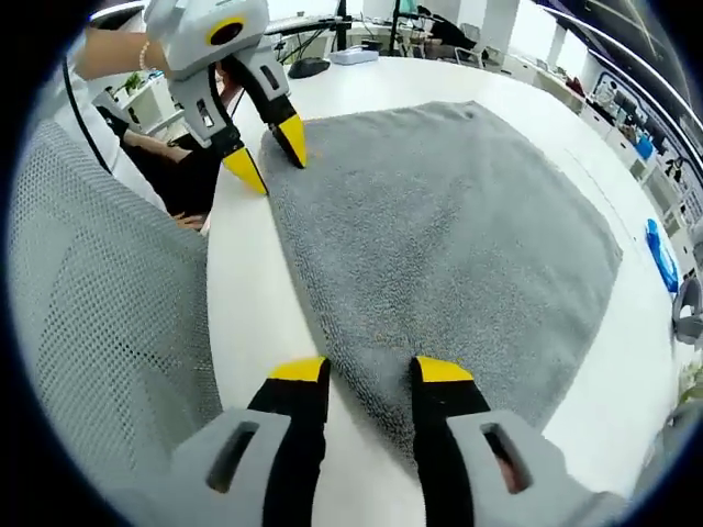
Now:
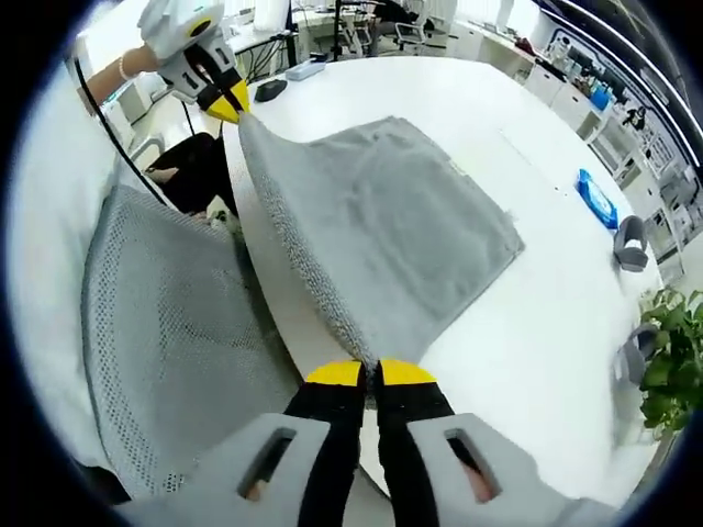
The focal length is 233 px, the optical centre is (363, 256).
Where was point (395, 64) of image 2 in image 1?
[458, 71]
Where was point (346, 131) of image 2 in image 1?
[401, 115]
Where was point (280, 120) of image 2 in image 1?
[320, 95]
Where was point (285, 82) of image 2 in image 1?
[328, 63]
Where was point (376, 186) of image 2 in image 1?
[443, 190]
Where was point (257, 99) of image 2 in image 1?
[293, 75]
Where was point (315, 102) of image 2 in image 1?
[363, 85]
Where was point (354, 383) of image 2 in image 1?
on the gripper
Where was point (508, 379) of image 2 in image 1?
out of view
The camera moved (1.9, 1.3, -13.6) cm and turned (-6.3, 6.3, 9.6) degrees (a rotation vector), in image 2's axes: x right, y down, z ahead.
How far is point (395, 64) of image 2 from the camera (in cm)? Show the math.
Same point in image 1: (458, 71)
Lens distortion: too large to triangulate
Depth ~ 55.9 cm
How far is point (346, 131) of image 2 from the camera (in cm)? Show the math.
Same point in image 1: (401, 115)
Lens distortion: too large to triangulate
Depth ~ 37.3 cm
